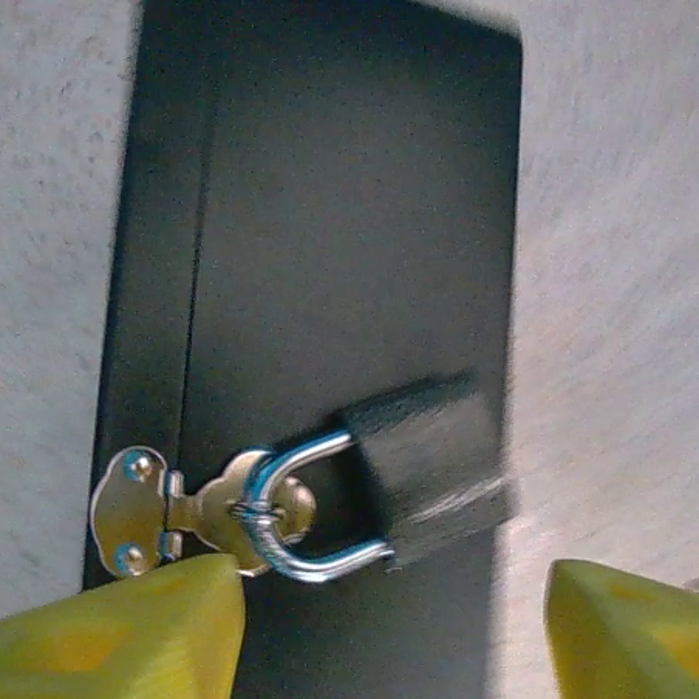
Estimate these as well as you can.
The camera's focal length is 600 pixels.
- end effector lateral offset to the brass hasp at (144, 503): 4.4 cm left.
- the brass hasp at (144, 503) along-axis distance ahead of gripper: 1.7 cm.
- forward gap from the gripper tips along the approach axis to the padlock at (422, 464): 2.9 cm.
